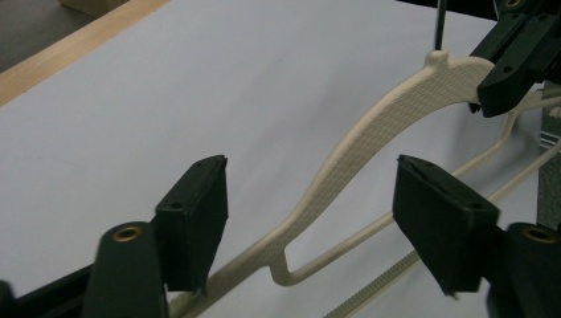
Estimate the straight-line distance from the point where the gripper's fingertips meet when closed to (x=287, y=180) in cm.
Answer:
13.2

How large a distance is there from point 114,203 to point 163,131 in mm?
80

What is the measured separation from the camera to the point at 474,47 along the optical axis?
354 millimetres

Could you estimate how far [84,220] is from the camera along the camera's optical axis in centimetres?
22.3

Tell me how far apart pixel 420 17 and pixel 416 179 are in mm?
401

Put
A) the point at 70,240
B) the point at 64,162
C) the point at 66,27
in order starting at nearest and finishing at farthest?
the point at 70,240 < the point at 64,162 < the point at 66,27

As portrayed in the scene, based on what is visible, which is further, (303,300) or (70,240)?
(70,240)

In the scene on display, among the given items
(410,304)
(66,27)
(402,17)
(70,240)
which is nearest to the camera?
(410,304)

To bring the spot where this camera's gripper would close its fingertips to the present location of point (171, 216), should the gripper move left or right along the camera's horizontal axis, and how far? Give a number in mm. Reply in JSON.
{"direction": "left", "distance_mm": 37}

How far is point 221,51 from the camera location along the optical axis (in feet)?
1.165

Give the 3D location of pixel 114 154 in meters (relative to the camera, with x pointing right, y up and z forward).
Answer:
(-0.152, 0.004, 0.262)

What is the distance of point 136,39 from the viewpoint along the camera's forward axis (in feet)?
1.213

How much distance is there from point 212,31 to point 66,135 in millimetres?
216

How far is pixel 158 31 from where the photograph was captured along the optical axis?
0.381 m

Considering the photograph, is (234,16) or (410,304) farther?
(234,16)

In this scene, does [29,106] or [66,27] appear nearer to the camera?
[29,106]

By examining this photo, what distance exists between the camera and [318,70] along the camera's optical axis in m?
0.331

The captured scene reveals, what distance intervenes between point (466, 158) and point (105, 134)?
33.8 cm

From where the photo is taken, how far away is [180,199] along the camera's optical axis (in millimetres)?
74

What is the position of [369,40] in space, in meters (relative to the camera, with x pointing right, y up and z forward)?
(0.116, 0.152, 0.367)

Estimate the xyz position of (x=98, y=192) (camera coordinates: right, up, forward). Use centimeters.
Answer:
(-15.1, -2.9, 23.8)

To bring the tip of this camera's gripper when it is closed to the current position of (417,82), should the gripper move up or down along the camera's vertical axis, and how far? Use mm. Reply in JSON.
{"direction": "up", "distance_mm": 34}

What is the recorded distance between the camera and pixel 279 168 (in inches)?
9.88

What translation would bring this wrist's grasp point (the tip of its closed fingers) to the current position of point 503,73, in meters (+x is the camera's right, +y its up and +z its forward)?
(0.082, 0.042, 0.004)

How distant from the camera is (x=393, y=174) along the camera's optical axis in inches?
9.74

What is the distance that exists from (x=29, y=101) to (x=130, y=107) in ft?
0.365

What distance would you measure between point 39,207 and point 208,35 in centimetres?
26.9
